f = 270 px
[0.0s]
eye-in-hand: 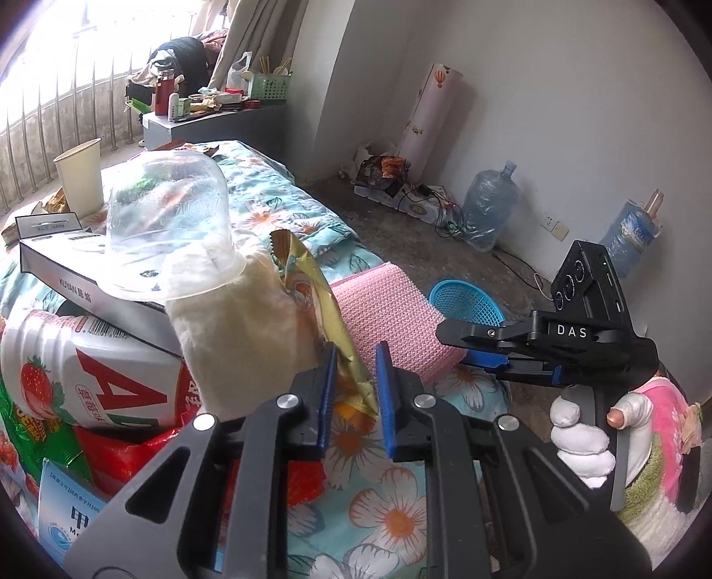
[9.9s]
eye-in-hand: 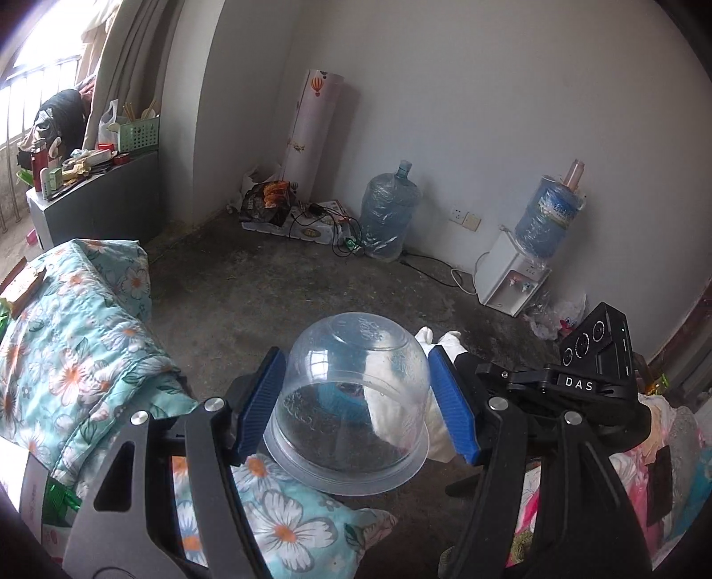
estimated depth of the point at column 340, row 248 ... 136 cm
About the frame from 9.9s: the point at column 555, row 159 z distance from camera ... 106 cm
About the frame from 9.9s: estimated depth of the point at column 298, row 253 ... 124 cm
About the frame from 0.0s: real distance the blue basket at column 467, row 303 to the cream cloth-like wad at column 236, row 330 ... 79 cm
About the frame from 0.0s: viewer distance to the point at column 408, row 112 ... 141 cm
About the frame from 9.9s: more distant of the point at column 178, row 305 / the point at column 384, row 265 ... the point at column 384, row 265
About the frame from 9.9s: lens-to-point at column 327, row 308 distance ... 103 cm
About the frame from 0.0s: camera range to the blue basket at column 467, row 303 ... 79 cm
